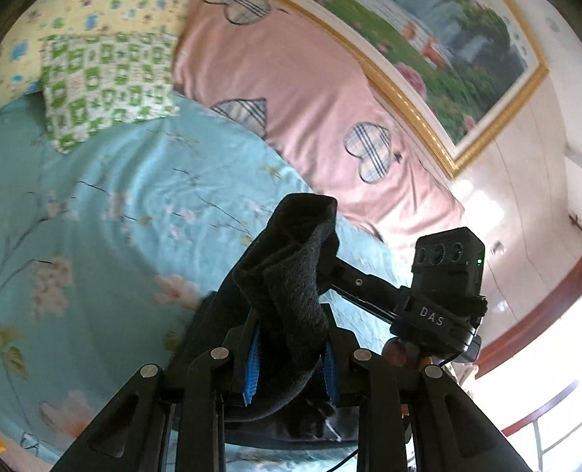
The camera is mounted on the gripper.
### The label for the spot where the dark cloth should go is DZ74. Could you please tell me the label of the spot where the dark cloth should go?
The dark cloth should go to the spot labelled DZ74.

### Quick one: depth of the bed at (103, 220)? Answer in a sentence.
In this image, the depth of the bed at (103, 220) is roughly 24.2 cm.

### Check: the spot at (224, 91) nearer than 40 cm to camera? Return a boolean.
false

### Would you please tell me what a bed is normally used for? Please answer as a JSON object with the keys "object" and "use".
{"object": "bed", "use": "sleeping or resting"}

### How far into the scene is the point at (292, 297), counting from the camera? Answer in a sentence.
The distance from the camera to the point at (292, 297) comes out to 8.8 cm.

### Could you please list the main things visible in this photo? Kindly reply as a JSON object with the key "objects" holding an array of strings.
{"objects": ["bed", "blue floral sheet", "pink fabric with patterned patches", "green and white patterned pillow", "dark cloth", "framed picture", "black robotic gripper"]}

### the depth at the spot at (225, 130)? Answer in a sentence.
From the viewpoint of this photo, the spot at (225, 130) is 56.1 cm away.

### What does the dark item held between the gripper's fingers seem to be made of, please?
Soft dark fabric

